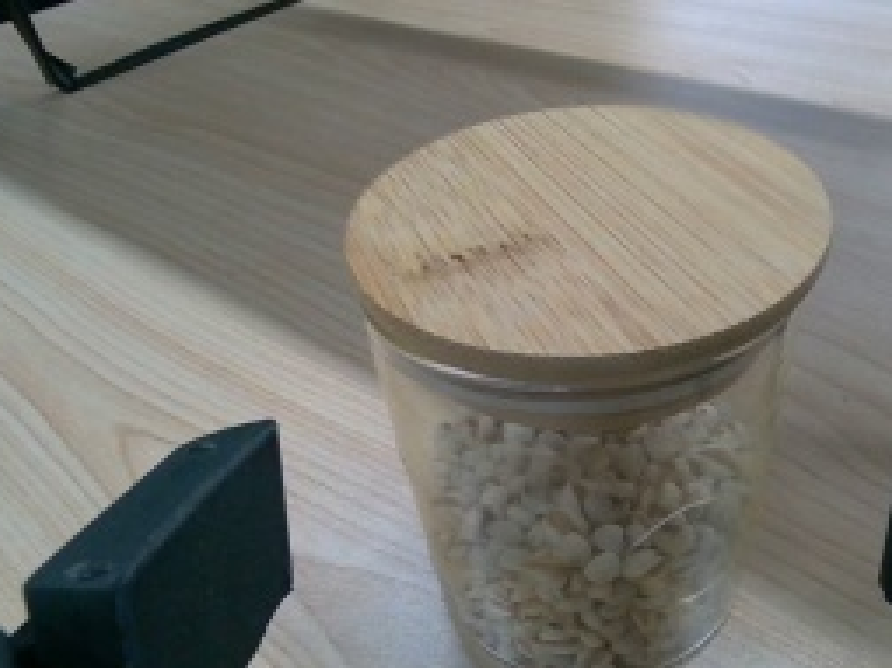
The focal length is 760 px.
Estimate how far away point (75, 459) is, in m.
0.199
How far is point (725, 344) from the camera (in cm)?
8.8
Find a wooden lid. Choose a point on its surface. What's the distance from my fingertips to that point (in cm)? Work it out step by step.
Where the fingertips would meet: at (579, 462), depth ~ 11.2 cm
Wooden lid: at (585, 243), depth ~ 9.9 cm
Ahead = object depth - fingertip depth = 9.9 - 11.2 = -1.3 cm
Right of the fingertips ~ 0.0 cm
Down from the fingertips ~ -2.9 cm
Distance = sqrt(ahead**2 + right**2 + down**2) = sqrt((-1.3)**2 + 0.0**2 + (-2.9)**2) = 3.2 cm
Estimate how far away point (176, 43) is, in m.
0.432
